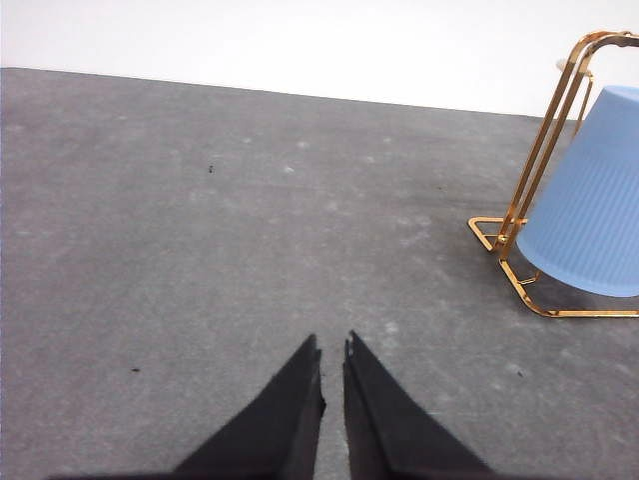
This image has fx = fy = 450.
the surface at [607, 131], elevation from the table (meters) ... 0.13
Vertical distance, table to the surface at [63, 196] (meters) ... 0.00
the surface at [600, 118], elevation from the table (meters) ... 0.14
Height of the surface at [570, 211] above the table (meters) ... 0.08
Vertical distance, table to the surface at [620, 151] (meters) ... 0.13
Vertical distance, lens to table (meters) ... 0.20
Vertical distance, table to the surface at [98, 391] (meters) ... 0.00
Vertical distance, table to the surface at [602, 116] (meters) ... 0.14
